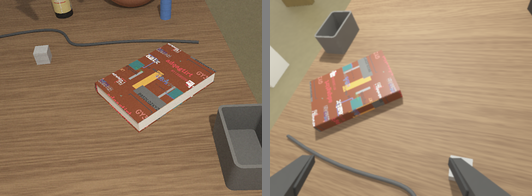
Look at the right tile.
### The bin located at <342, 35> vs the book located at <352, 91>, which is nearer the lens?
the book

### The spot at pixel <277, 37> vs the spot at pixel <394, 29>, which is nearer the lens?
the spot at pixel <394, 29>

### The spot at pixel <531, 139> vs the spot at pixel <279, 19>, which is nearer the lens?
the spot at pixel <531, 139>

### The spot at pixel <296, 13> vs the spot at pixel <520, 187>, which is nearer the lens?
the spot at pixel <520, 187>

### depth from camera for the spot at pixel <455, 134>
about 31.4 centimeters

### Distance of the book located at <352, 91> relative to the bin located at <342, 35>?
about 17.3 centimeters

